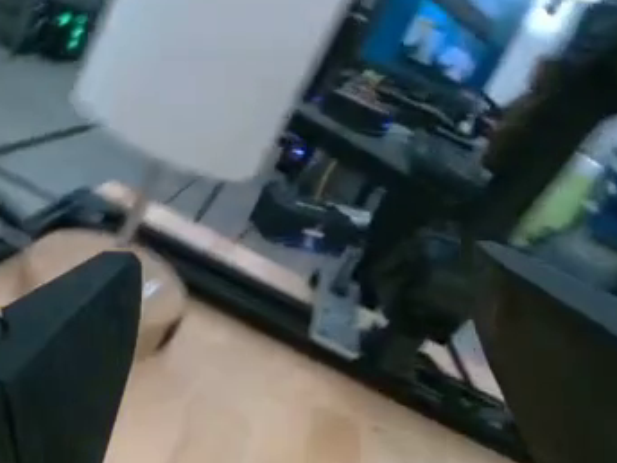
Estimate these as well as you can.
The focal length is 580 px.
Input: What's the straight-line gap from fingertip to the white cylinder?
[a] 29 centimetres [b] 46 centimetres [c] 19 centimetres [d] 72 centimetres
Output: a
